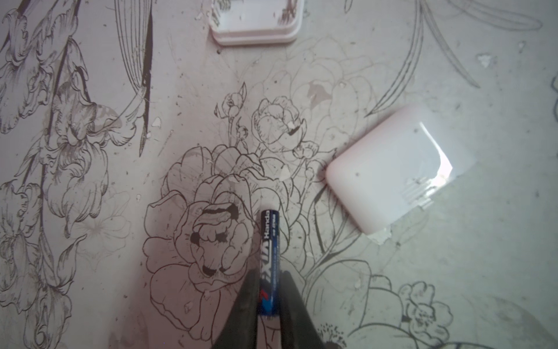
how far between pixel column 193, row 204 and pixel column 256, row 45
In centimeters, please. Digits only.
9.8

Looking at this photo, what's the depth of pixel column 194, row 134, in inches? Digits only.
4.9

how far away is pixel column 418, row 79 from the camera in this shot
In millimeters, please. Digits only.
96

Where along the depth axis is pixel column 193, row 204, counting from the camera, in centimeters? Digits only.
12.0

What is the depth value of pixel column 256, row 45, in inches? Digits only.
4.7

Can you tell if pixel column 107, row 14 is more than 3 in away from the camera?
Yes.

